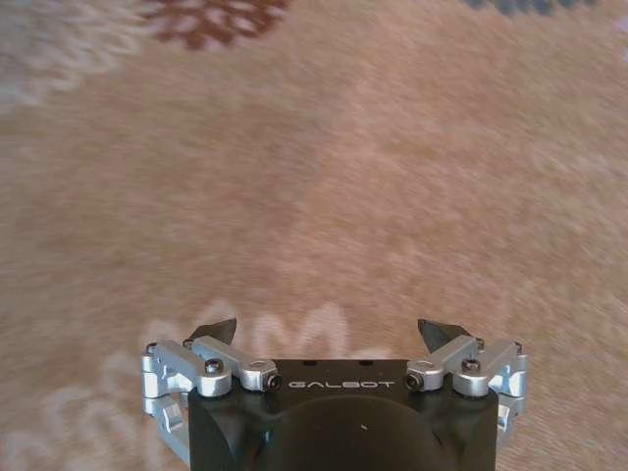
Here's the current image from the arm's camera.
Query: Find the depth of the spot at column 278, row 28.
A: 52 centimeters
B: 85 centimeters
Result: A
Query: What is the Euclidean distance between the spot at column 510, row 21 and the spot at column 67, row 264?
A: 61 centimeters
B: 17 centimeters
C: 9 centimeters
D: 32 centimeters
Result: A
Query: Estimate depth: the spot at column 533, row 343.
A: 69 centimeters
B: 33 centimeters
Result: B
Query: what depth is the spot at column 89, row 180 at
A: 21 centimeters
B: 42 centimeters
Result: B
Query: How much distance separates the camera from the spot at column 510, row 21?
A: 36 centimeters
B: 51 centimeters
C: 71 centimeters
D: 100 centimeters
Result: B
